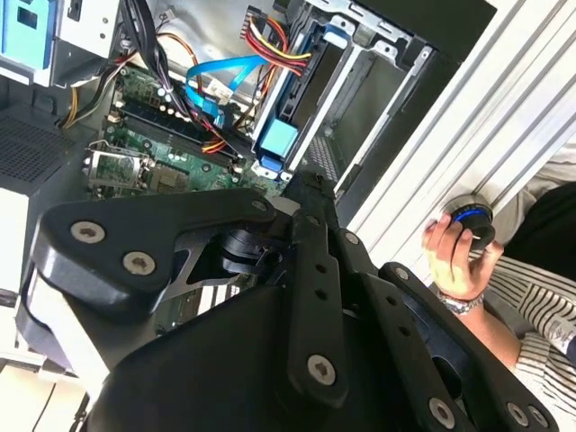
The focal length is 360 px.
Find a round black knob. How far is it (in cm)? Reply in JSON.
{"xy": [471, 211], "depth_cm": 49.0}
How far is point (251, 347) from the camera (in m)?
0.069
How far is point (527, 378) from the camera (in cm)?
68.6
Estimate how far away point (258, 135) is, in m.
0.290
